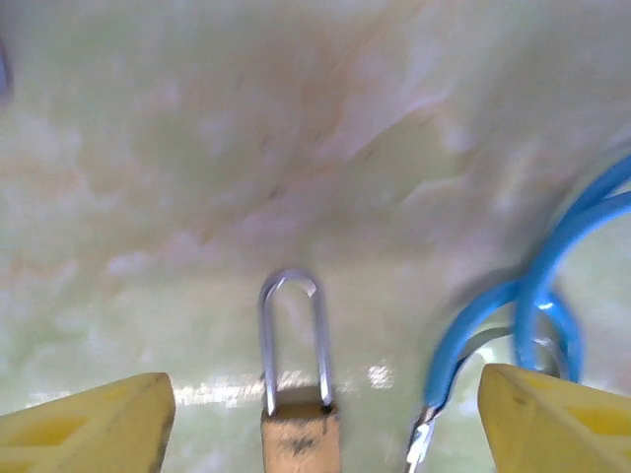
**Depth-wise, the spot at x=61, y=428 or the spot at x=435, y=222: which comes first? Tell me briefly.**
The spot at x=61, y=428 is closest.

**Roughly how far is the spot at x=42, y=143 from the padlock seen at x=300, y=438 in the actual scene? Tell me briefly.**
approx 5.6 inches

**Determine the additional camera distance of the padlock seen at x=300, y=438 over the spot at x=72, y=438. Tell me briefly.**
3.2 inches behind.

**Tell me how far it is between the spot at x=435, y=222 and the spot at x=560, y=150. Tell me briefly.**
Close to 2.3 inches.

